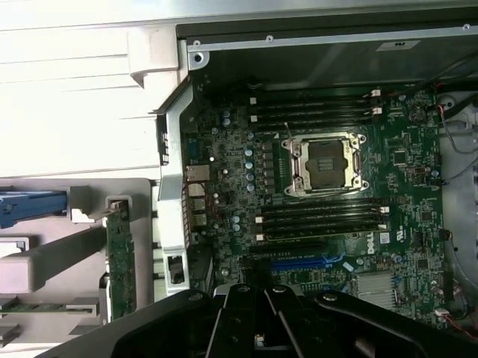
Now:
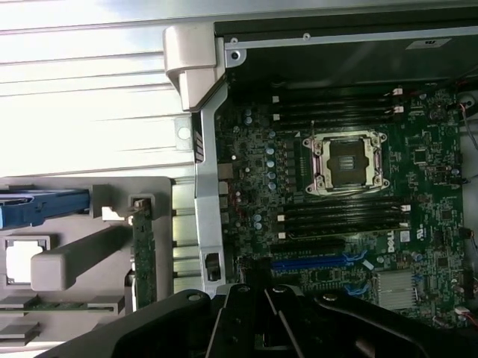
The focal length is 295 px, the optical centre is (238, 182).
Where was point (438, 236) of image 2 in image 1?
[418, 237]
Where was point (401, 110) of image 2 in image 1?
[379, 112]
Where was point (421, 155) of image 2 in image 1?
[401, 156]
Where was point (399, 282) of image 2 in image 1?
[378, 284]
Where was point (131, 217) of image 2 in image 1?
[105, 219]
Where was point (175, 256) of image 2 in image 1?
[155, 257]
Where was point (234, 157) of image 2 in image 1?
[212, 159]
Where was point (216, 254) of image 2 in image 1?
[179, 257]
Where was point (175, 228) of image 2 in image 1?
[155, 230]
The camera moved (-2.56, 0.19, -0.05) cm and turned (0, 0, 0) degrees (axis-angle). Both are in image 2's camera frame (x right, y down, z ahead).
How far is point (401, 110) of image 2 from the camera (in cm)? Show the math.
Match in image 1: (379, 112)
Lens distortion: small
Without the rotation = (379, 112) rotated by (0, 0, 0) degrees = (379, 112)
Parallax in x = 379 − 401 = -22 px
Pixels from centre = 379 − 238 = 141 px
Depth = (focal length × move right − pixels from centre × move ahead) ÷ parallax = (295 × (-2.56) − 141 × (-0.05)) ÷ (-22) = (-755.2 − (-7.05)) ÷ (-22) = -748.15 ÷ (-22) = 34.0 cm
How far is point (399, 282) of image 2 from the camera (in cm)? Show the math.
Match in image 1: (378, 284)
Lens distortion: small
Without the rotation = (378, 284) rotated by (0, 0, 0) degrees = (378, 284)
Parallax in x = 378 − 399 = -21 px
Pixels from centre = 378 − 238 = 140 px
Depth = (focal length × move right − pixels from centre × move ahead) ÷ parallax = (295 × (-2.56) − 140 × (-0.05)) ÷ (-21) = (-755.2 − (-7)) ÷ (-21) = -748.2 ÷ (-21) = 35.6 cm
